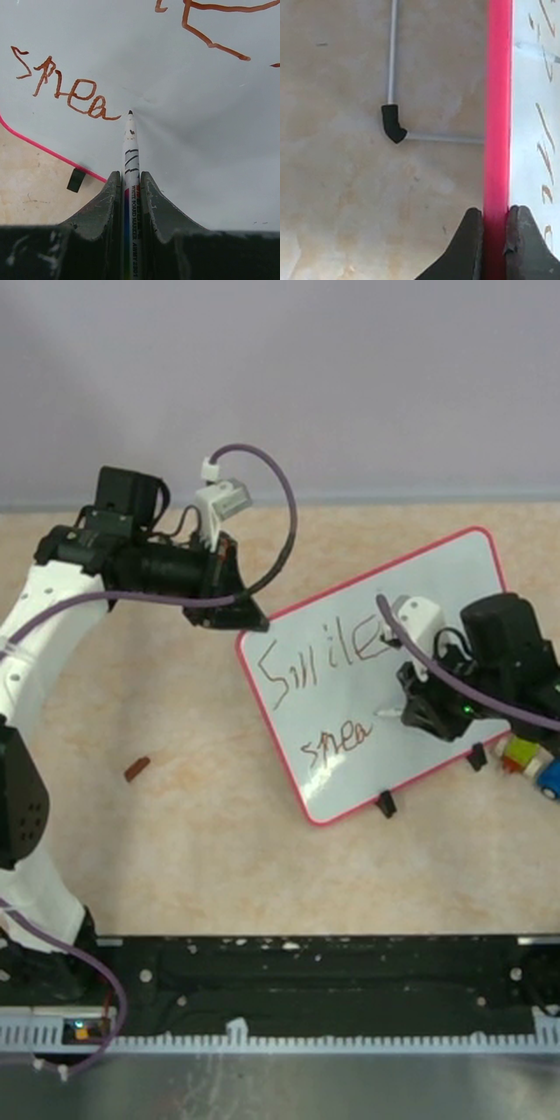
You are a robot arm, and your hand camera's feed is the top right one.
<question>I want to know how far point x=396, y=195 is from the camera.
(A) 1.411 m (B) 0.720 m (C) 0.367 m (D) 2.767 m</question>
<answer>(C)</answer>
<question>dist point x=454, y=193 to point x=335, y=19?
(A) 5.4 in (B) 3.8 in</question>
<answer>(A)</answer>
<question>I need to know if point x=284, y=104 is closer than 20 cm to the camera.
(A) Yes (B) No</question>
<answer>(B)</answer>
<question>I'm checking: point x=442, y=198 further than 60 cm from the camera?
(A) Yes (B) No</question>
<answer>(B)</answer>
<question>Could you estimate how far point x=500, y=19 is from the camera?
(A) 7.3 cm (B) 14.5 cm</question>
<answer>(B)</answer>
